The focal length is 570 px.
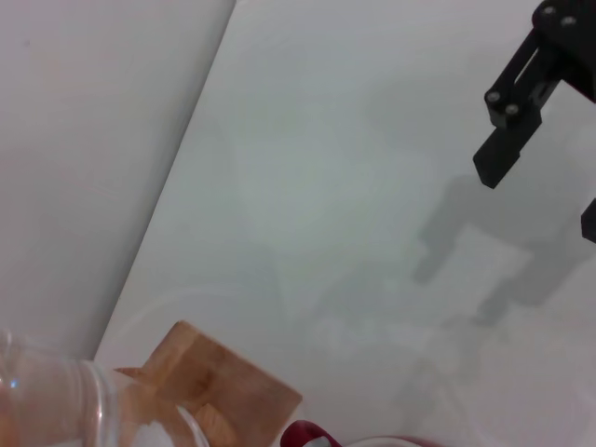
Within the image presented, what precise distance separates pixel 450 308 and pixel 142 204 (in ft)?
0.863

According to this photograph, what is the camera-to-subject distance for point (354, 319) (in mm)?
370

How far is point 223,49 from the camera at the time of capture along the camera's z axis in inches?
21.18

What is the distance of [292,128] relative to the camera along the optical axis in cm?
46.4

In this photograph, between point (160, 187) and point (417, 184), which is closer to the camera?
point (417, 184)

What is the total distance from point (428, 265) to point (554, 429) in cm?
11.6

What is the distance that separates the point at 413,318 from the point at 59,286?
9.79 inches

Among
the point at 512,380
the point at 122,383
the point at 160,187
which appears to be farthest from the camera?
the point at 160,187

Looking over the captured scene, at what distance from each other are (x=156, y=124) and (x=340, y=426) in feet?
0.943

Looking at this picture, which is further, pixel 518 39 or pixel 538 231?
pixel 518 39

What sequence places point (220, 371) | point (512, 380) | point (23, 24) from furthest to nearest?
point (23, 24) → point (512, 380) → point (220, 371)

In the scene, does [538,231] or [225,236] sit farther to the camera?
[225,236]

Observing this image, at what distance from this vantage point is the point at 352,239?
1.304 ft

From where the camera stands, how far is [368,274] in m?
0.381

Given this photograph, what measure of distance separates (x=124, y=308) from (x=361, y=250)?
0.192 m

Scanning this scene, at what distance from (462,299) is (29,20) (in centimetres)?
32.7

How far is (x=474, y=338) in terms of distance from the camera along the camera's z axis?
33.7cm

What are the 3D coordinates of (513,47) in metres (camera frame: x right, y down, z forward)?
(0.162, -0.131, 0.419)

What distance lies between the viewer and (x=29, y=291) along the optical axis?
1.275ft

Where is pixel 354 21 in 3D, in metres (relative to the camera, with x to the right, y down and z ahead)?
(0.054, -0.177, 0.493)

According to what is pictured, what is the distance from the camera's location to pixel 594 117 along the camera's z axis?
1.219 feet

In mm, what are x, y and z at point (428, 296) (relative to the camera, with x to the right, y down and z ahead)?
(86, 45, 359)

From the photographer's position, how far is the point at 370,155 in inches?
16.68
